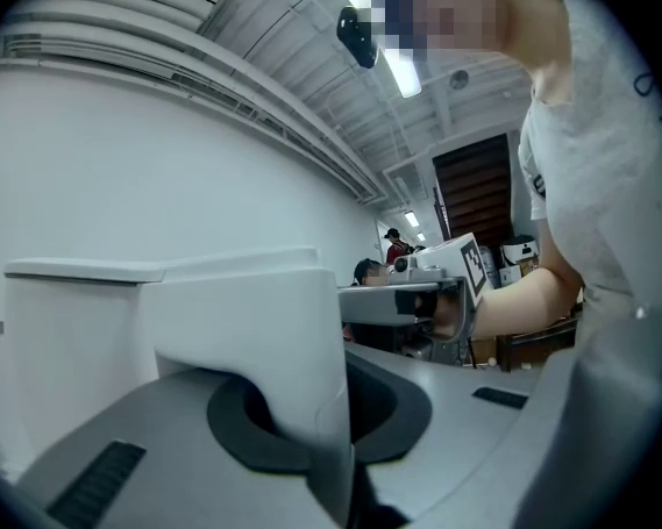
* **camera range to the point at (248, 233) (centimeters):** 117.0
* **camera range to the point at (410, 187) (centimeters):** 290.7
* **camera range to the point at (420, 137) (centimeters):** 197.7
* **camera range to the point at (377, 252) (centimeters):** 317.5
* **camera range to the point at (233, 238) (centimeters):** 106.9
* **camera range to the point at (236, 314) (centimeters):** 5.8
